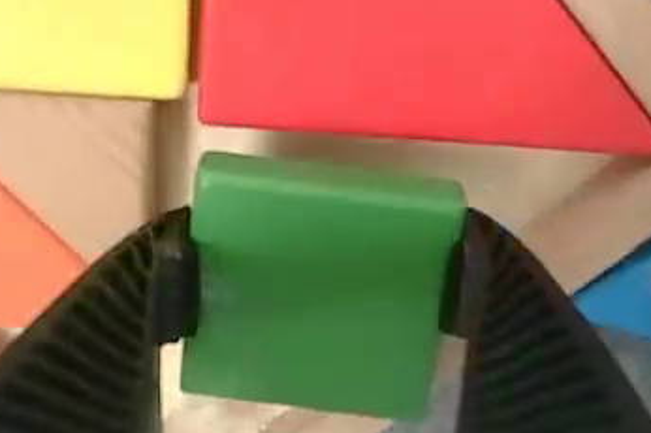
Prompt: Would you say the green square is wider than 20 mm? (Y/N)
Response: Y.

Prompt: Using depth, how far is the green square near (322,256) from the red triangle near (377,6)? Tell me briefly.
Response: The green square near (322,256) and the red triangle near (377,6) are 34 mm apart.

